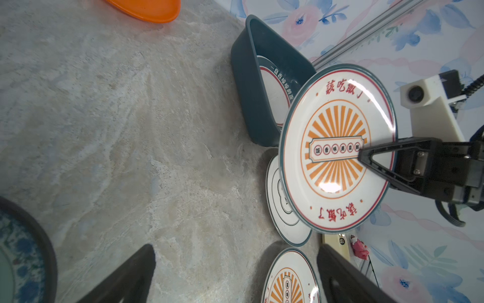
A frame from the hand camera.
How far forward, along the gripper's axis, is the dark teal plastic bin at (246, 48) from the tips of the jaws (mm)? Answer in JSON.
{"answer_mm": 285}

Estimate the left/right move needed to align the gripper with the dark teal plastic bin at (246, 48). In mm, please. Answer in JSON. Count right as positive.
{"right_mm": 14}

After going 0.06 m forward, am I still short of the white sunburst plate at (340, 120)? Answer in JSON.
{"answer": true}

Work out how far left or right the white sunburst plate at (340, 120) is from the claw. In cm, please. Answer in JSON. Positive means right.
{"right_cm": 12.5}

